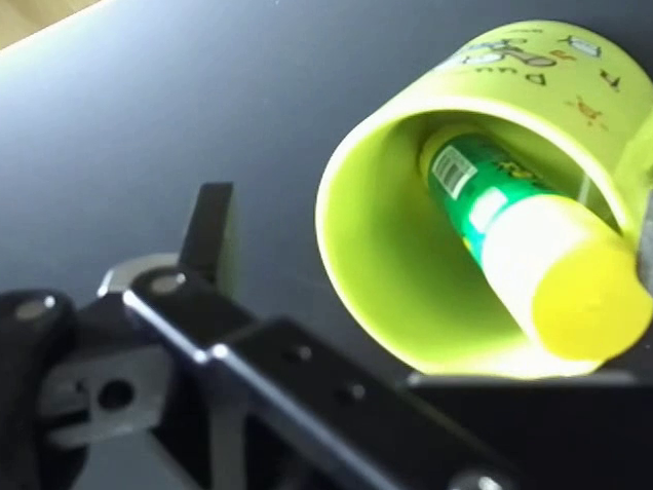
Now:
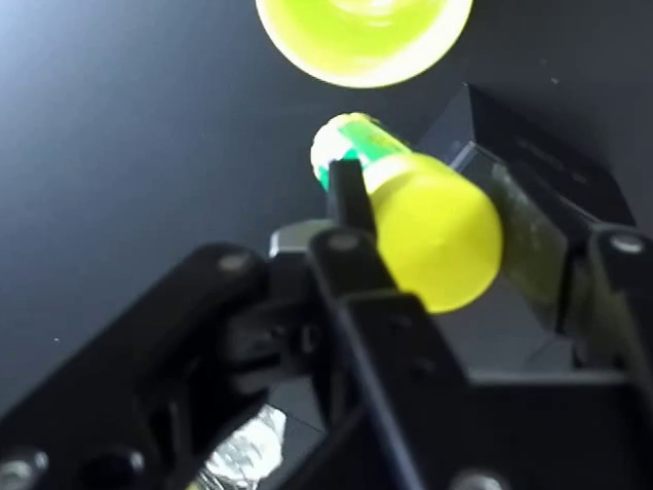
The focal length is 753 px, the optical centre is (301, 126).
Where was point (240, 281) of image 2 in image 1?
on the gripper
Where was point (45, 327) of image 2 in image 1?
hidden
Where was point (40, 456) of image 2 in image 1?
on the gripper
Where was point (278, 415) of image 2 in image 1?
out of view
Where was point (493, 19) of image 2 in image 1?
hidden
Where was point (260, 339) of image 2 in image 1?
on the gripper
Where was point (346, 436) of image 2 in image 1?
on the gripper
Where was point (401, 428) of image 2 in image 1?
on the gripper
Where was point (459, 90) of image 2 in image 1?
hidden
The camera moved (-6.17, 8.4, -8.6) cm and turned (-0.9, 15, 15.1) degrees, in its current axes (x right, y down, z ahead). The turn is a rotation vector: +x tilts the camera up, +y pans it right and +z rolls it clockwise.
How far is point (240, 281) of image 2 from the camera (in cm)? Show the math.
Same point in image 1: it moves with the camera, so can't triangulate
Estimated depth: about 11.4 cm
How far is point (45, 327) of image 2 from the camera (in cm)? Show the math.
Same point in image 1: hidden, so can't triangulate
Estimated depth: about 53.0 cm
